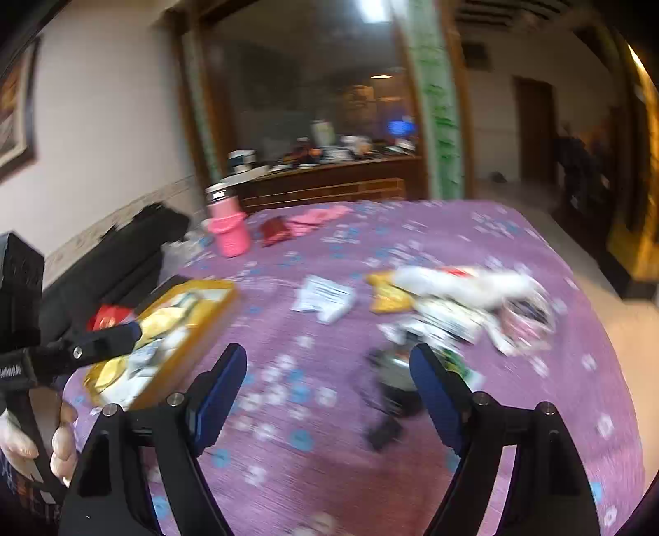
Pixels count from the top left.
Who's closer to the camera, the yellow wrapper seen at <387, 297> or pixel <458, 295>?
Pixel <458, 295>.

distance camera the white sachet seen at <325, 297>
About 0.361 m.

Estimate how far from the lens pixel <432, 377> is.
About 0.089 m.

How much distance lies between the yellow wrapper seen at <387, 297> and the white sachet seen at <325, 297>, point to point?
About 0.087 m.

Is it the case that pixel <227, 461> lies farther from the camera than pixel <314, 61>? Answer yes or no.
No.

